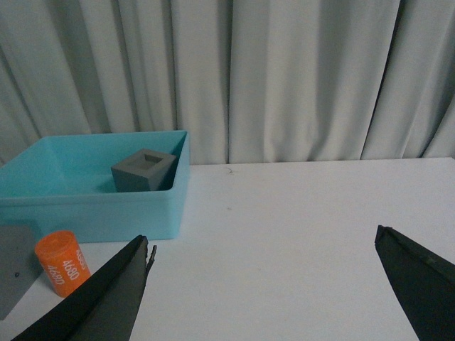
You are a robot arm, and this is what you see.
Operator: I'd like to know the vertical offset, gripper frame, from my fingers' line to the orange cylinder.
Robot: 8.0 in down
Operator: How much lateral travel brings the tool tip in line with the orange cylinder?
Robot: 8.5 in to the left
